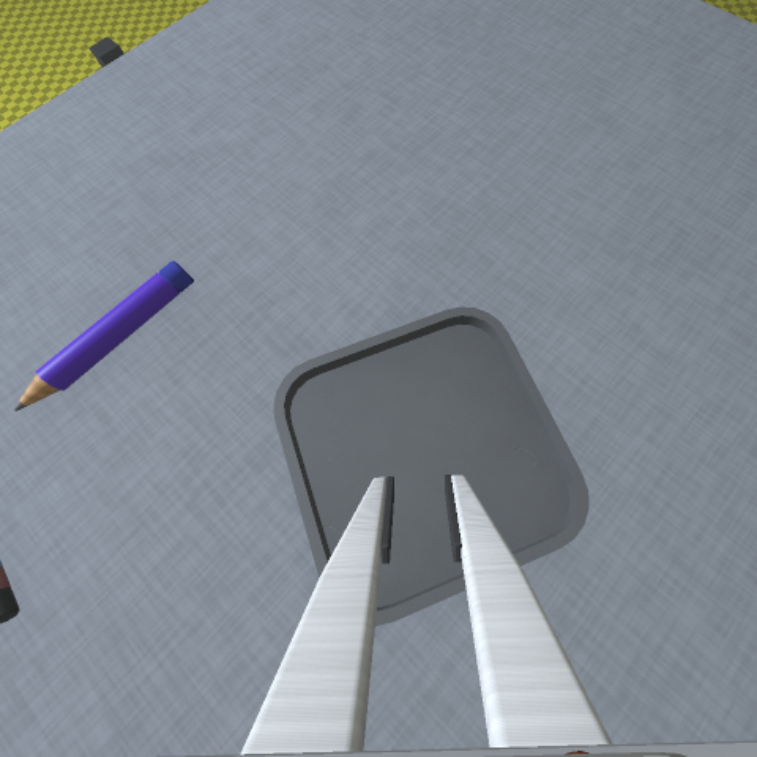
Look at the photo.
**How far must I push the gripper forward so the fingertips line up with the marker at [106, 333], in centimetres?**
10.7 cm

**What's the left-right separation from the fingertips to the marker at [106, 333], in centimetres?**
Left by 16.4 cm

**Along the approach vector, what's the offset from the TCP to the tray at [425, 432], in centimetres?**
7.6 cm

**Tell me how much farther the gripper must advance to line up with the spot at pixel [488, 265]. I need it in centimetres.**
14.1 cm

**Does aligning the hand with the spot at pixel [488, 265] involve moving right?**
Yes

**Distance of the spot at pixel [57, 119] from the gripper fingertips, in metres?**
0.374 m

